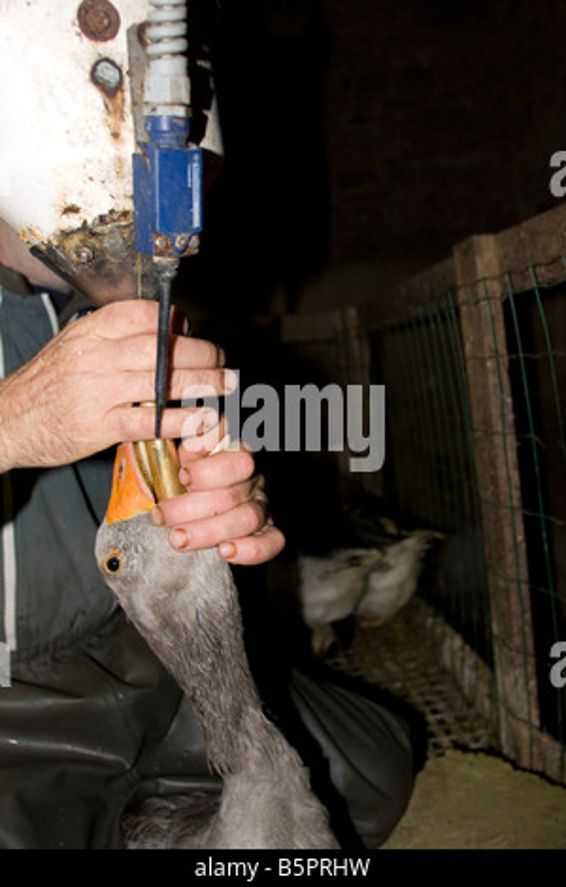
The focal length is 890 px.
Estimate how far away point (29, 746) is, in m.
0.849
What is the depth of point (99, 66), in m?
0.602
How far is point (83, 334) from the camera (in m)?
0.660
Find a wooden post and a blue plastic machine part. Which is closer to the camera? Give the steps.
Wooden post: pixel (500, 493), depth ≈ 109.4 cm
Blue plastic machine part: pixel (166, 187), depth ≈ 58.4 cm
Compare the depths: 58.4 < 109.4
Closer to the camera: blue plastic machine part
